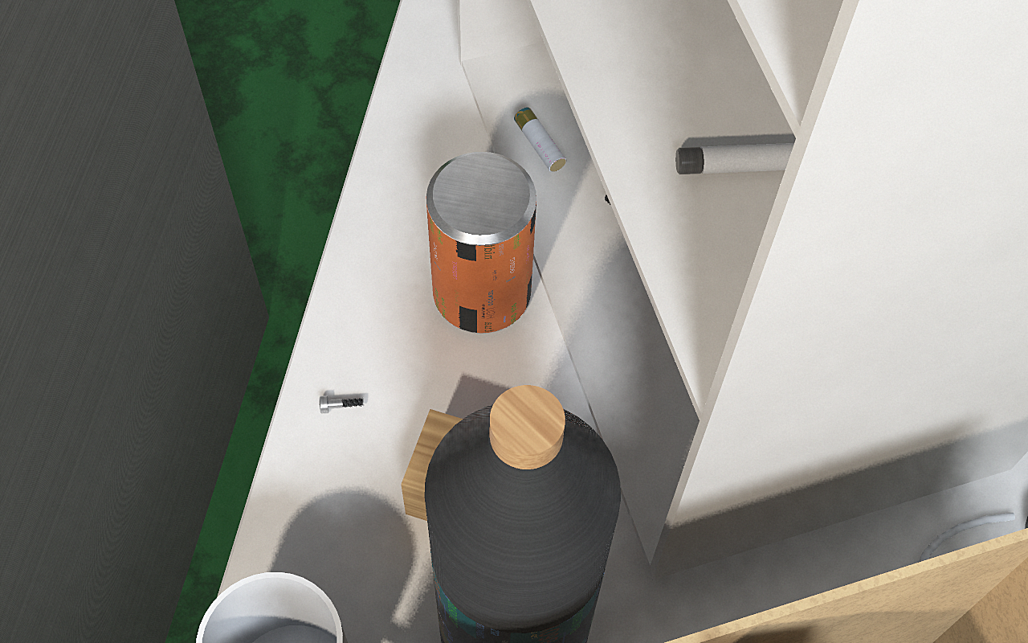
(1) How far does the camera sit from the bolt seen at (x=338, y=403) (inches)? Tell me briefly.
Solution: Measured from the camera, the bolt seen at (x=338, y=403) is 34.6 inches away.
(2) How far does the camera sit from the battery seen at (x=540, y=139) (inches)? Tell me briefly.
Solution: Measured from the camera, the battery seen at (x=540, y=139) is 37.8 inches away.
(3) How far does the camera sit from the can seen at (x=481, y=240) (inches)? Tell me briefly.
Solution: Measured from the camera, the can seen at (x=481, y=240) is 31.7 inches away.
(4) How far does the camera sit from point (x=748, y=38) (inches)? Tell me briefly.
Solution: Measured from the camera, point (x=748, y=38) is 18.0 inches away.
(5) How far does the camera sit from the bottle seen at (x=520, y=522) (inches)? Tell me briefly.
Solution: Measured from the camera, the bottle seen at (x=520, y=522) is 22.6 inches away.
